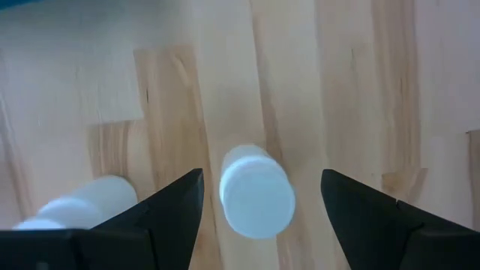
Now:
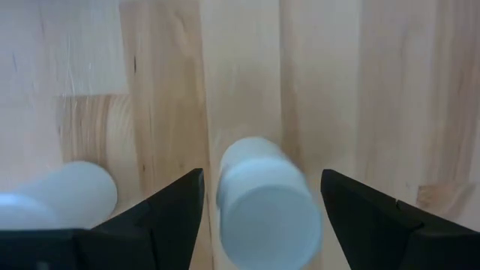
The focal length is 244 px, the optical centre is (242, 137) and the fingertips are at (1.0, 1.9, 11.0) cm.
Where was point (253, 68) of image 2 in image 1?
[239, 90]
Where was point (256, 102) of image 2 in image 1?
[243, 117]
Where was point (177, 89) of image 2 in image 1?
[180, 112]
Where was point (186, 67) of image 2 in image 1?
[187, 95]
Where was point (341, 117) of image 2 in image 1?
[312, 123]
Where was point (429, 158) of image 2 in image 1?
[386, 150]
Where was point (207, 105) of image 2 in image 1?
[205, 122]
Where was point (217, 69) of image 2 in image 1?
[211, 94]
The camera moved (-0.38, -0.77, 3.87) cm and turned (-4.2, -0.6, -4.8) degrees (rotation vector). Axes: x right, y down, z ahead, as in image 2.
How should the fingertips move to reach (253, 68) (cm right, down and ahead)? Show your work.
In image 1: (239, 90)
Lens distortion: small
With the camera's turn undone = (239, 90) rotated by (4.2, 0.6, 4.8) degrees = (246, 71)
Parallax in x = 246 - 253 = -7 px, too small to triangulate
Estimated depth ≈ 14.2 cm
Right of the camera = (x - centre x) · depth / focal length = (253 - 242) · 14.2 / 244 = 0.6 cm
Down from the camera = (y - centre y) · depth / focal length = (68 - 137) · 14.2 / 244 = -4.0 cm
Offset = (right, down, depth) - fingertips = (0.6, -4.0, 14.2) - (1.0, 1.9, 11.0) = (-0.4, -5.9, 3.2) cm
Would closing now pinch that exact spot? no
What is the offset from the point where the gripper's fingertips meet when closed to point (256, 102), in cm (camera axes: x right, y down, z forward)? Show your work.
In image 1: (243, 117)
Lens distortion: small
With the camera's turn undone = (243, 117) rotated by (4.2, 0.6, 4.8) degrees = (248, 99)
Parallax in x = 248 - 256 = -8 px, too small to triangulate
Estimated depth ≈ 14.6 cm
Right of the camera = (x - centre x) · depth / focal length = (256 - 242) · 14.6 / 244 = 0.8 cm
Down from the camera = (y - centre y) · depth / focal length = (102 - 137) · 14.6 / 244 = -2.1 cm
Offset = (right, down, depth) - fingertips = (0.8, -2.1, 14.6) - (1.0, 1.9, 11.0) = (-0.2, -4.0, 3.6) cm
Would closing now pinch that exact spot? no
